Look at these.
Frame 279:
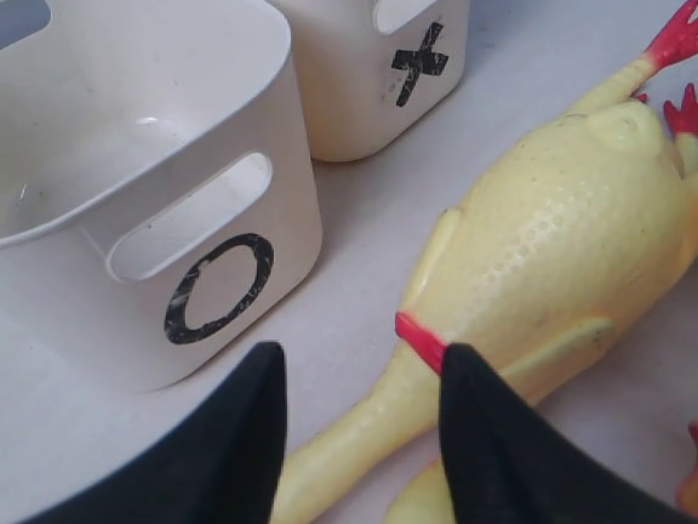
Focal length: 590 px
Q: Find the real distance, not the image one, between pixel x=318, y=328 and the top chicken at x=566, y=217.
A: About 166 millimetres
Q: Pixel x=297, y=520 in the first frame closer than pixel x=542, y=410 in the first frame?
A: Yes
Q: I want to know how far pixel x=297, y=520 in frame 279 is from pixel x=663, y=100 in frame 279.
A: About 361 millimetres
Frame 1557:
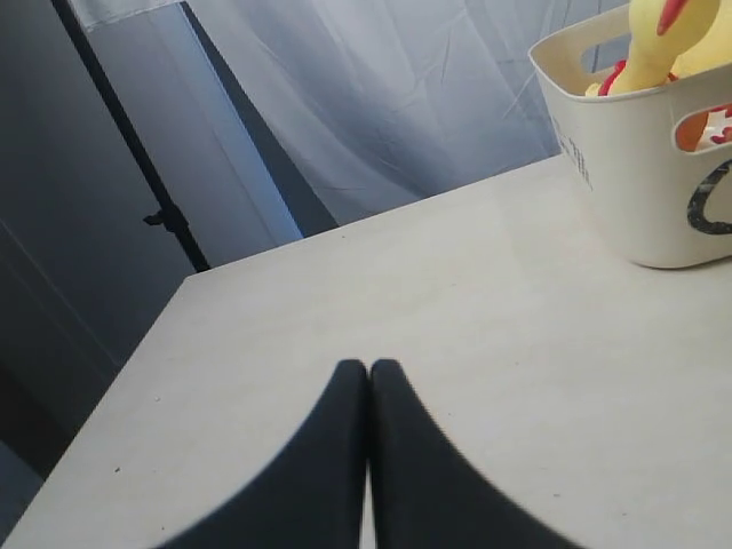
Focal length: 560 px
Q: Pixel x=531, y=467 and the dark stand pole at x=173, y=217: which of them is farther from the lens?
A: The dark stand pole at x=173, y=217
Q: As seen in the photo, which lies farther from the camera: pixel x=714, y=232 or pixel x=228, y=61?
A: Pixel x=228, y=61
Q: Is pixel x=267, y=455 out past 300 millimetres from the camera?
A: Yes
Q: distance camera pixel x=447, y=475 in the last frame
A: About 75 millimetres
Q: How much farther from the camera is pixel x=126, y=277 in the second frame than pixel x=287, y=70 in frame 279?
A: 911 millimetres
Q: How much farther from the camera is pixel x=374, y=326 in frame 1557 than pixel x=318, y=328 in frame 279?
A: 163 millimetres
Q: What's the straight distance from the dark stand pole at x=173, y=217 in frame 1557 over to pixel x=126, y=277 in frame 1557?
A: About 382 millimetres
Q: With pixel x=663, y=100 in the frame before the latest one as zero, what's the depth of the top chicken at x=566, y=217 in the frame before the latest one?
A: About -198 millimetres
